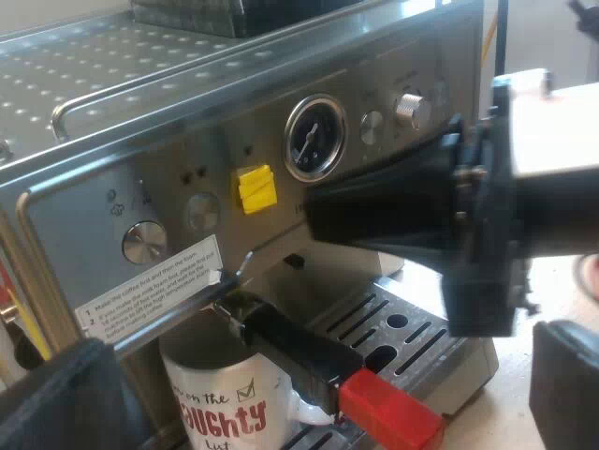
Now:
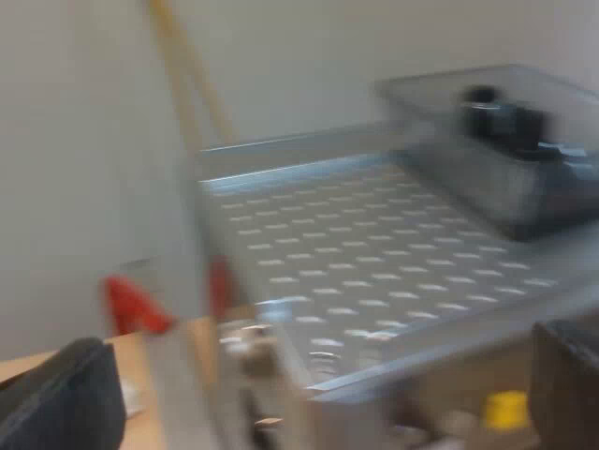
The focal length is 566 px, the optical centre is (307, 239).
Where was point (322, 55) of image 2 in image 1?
out of view
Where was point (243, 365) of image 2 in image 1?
out of view
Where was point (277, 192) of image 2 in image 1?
out of view
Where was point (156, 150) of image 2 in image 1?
out of view
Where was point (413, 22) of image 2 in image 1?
out of view
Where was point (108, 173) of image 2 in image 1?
out of view
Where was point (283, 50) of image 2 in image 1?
out of view
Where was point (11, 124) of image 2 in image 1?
out of view
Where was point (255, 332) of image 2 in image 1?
out of view
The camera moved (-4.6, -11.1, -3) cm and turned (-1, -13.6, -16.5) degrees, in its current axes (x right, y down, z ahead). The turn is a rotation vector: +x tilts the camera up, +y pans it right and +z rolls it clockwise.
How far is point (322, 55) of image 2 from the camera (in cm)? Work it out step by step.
In image 1: out of view, so can't triangulate
Depth by eye ≈ 64.0 cm
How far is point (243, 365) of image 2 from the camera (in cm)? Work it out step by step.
In image 1: out of view, so can't triangulate
Depth by eye ≈ 31.7 cm
